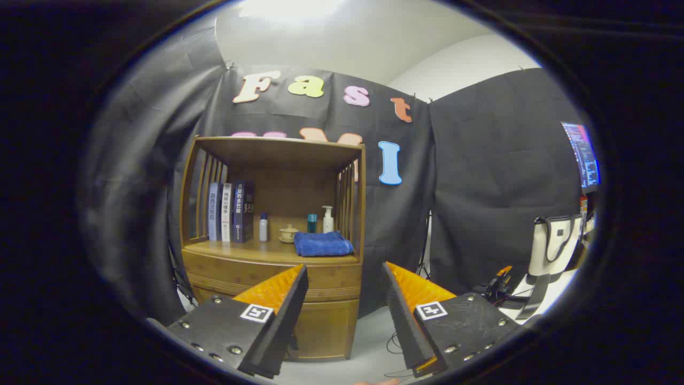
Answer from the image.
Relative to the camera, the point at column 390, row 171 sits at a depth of 102.9 cm.
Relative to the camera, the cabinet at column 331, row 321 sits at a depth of 42.4 cm.
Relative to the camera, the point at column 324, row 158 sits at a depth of 62.7 cm.
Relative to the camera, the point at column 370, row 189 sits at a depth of 98.6 cm.
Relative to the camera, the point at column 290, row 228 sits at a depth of 67.1 cm.
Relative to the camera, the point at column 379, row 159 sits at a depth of 101.9 cm.
